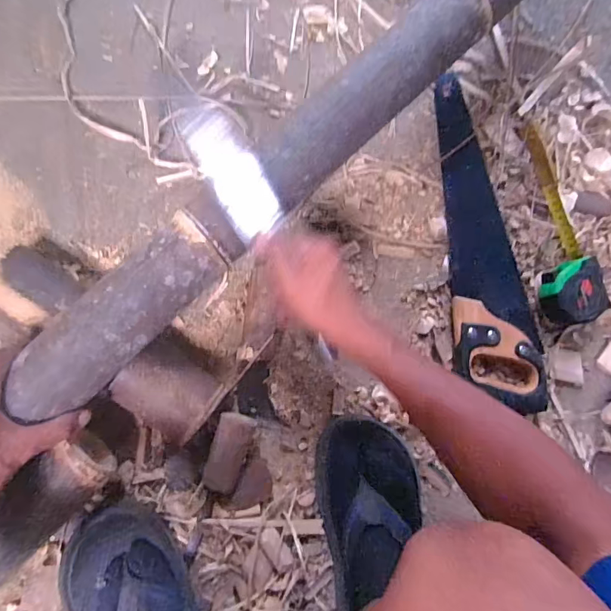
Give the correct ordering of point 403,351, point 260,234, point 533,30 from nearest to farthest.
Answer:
1. point 403,351
2. point 260,234
3. point 533,30

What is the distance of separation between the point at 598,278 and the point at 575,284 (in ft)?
0.109

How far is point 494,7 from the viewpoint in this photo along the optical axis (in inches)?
19.88

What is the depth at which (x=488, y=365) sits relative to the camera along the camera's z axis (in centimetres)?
58.1

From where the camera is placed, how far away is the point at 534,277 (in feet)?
1.970

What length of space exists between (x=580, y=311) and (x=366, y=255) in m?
0.274

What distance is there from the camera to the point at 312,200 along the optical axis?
0.582m

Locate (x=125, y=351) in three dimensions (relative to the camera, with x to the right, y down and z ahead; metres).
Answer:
(-0.175, 0.044, 0.440)

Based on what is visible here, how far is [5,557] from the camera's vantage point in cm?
43.6

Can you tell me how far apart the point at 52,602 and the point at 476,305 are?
23.45 inches

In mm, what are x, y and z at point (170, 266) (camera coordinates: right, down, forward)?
(-128, -37, 429)

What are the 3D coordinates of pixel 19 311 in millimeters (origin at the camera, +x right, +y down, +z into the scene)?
(-296, 6, 468)

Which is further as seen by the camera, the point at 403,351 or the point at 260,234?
the point at 260,234

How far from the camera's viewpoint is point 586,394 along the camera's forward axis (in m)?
0.595

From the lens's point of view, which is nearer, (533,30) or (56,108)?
(56,108)

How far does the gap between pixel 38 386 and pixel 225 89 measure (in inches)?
16.21

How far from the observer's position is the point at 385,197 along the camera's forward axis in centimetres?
59.6

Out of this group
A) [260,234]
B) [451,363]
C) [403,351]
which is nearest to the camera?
[403,351]

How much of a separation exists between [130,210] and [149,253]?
153 mm

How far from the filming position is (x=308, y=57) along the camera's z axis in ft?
1.983

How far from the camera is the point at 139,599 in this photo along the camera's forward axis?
1.532 ft

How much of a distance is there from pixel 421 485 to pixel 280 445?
0.181m
